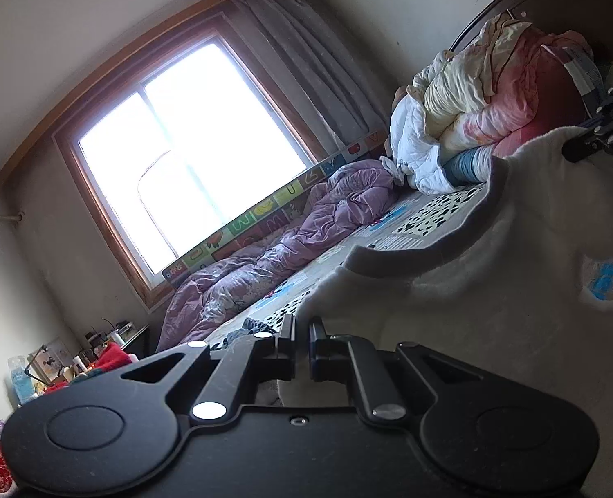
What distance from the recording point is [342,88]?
1815 millimetres

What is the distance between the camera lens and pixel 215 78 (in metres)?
1.851

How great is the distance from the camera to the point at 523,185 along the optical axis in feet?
0.503

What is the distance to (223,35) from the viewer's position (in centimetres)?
175.9

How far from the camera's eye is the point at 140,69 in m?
1.700

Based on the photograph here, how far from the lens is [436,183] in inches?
41.83

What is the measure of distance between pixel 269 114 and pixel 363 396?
2114 millimetres

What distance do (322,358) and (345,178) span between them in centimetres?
163.6

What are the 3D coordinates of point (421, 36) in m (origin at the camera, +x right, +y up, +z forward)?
(0.665, 1.217, 1.345)

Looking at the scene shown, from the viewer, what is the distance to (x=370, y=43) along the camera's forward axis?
175.8 centimetres

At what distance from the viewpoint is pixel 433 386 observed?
66 millimetres

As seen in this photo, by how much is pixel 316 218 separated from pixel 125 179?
4.397ft

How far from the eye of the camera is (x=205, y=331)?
4.575 feet

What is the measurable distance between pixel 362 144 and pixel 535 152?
6.030 feet

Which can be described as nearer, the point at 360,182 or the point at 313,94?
the point at 360,182

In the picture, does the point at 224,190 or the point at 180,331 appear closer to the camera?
the point at 180,331

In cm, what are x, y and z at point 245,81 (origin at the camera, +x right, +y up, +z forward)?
(-42.5, 117.4, 188.1)

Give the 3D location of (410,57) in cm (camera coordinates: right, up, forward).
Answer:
(65.9, 120.0, 156.4)

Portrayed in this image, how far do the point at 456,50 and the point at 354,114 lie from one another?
0.824 metres

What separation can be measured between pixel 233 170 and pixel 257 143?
24.1cm
